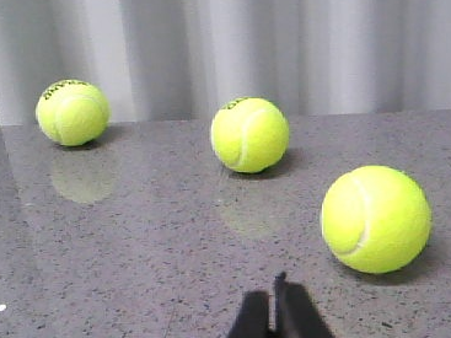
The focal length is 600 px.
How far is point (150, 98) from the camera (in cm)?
68.1
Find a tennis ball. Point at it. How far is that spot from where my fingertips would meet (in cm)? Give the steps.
Where the fingertips would meet: pixel (280, 332), depth ≈ 11.7 cm
Tennis ball: pixel (374, 208), depth ≈ 34.9 cm
Forward = object depth − fingertip depth = 34.9 − 11.7 = 23.2 cm
Right of the fingertips ≈ 6.0 cm
Down from the fingertips ≈ -0.8 cm
Distance = √(forward² + right² + down²) = √(23.2² + 6.0² + (-0.8)²) = 24.0 cm
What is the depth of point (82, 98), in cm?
58.9
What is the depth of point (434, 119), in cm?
63.2
